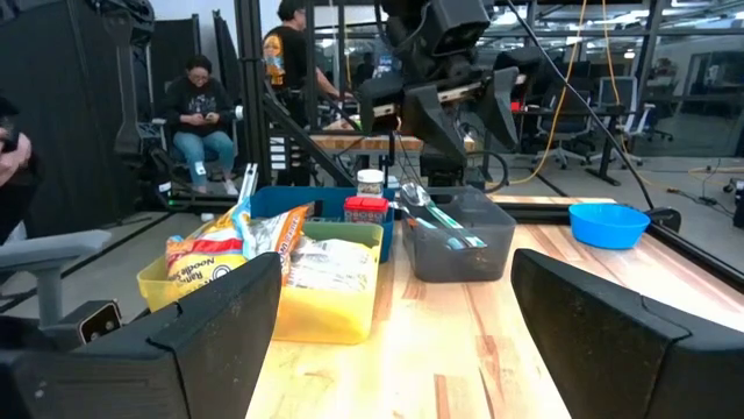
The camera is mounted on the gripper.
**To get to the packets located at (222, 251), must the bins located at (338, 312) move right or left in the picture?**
left

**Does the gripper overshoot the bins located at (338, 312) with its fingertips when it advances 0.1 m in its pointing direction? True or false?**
false

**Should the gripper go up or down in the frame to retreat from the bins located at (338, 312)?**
up

